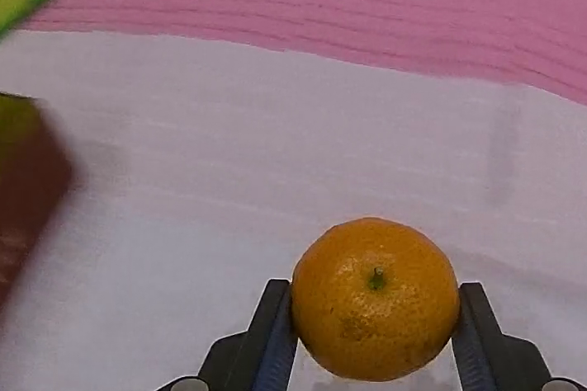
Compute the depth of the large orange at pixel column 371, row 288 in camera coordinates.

Approx. 9.9 centimetres.

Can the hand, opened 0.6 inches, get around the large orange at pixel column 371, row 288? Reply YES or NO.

NO.

